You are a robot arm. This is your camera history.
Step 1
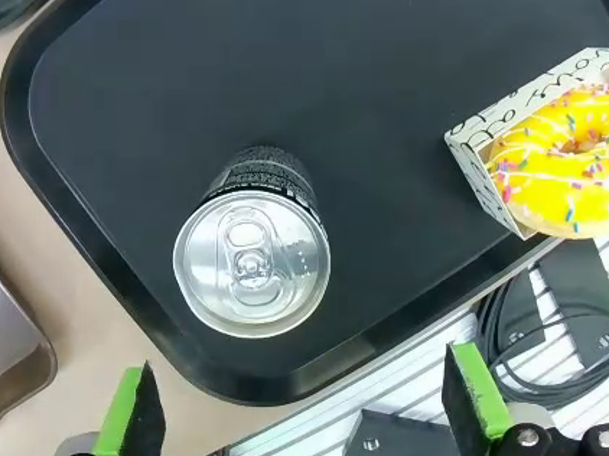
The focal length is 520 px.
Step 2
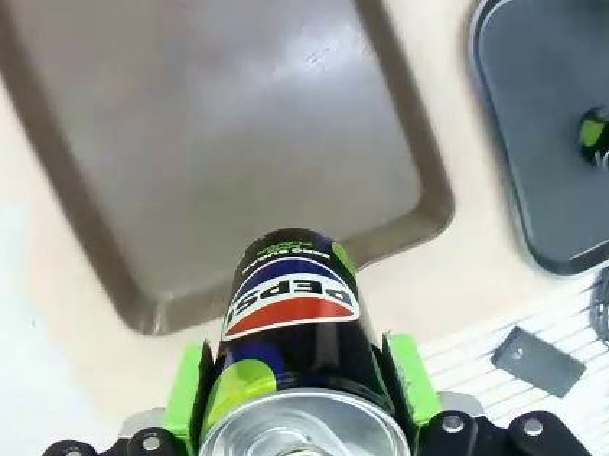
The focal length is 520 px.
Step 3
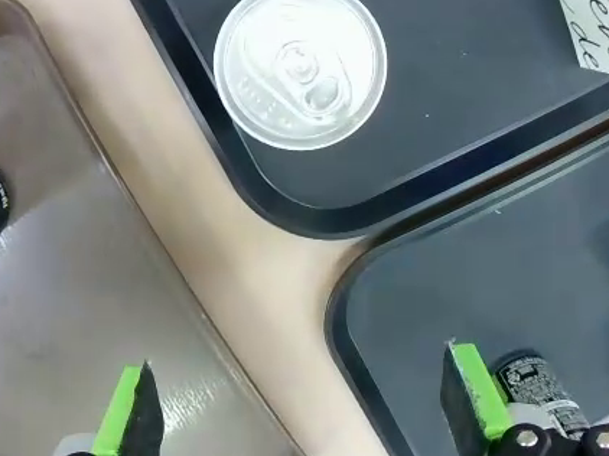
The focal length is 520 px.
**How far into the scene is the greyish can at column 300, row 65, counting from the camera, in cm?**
The greyish can at column 300, row 65 sits about 14.6cm away.

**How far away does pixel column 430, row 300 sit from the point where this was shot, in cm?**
31.5cm from the camera.

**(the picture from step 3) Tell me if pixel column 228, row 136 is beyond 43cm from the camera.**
nope

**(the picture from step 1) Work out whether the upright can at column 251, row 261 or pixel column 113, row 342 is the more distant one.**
It's pixel column 113, row 342.

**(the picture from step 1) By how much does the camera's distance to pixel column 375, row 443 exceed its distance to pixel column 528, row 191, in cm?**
The gap is 28.4cm.

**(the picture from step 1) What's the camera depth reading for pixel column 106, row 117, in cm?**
Close to 26.6cm.

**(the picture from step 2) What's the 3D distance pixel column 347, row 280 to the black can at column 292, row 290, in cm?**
About 2.4cm, straight-line.

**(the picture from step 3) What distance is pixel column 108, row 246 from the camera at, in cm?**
Depth: 29.3cm.

